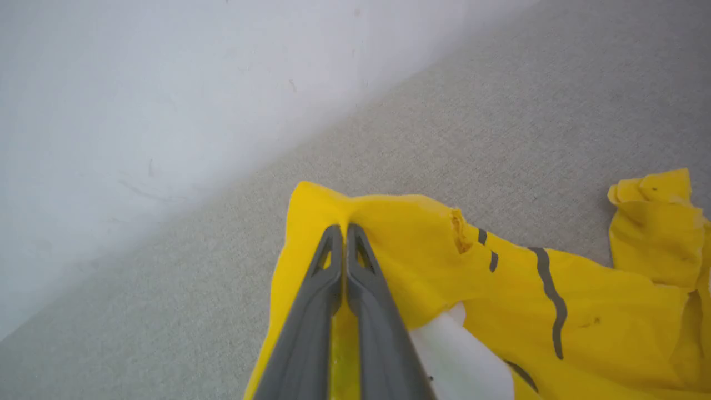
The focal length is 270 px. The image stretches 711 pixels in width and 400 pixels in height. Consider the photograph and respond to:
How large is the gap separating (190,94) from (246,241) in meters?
0.203

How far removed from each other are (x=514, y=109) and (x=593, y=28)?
220 mm

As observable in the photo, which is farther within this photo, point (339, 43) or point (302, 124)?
point (302, 124)

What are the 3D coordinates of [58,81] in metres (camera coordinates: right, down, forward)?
(-0.297, -0.114, 0.260)

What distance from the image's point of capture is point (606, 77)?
292 millimetres

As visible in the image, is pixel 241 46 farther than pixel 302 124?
No

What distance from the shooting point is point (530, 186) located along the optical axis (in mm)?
228

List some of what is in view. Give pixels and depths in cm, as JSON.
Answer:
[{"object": "pale wall", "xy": [139, 84], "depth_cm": 29.8}]

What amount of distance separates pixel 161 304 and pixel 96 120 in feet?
0.737

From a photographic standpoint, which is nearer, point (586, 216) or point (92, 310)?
point (586, 216)

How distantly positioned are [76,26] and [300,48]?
22.5cm

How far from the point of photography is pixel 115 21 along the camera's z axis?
0.253 m

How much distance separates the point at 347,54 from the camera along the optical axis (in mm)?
393

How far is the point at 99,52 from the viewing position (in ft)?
0.861

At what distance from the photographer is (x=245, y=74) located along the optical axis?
0.346 m

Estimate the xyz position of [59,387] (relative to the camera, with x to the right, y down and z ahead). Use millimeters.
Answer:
(-257, 169, 220)

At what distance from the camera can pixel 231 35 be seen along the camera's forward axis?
0.310 meters

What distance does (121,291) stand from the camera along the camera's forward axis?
26.8 centimetres
